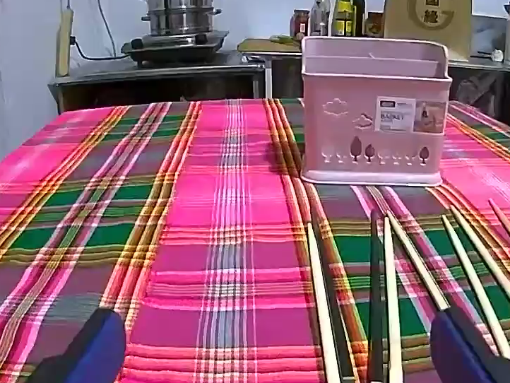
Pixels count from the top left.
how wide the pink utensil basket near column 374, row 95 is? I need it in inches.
5.4 in
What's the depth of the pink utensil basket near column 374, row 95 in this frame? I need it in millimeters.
393 mm
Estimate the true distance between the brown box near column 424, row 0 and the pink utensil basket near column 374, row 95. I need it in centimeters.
104.4 cm
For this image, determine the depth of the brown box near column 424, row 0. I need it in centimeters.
121.7 cm
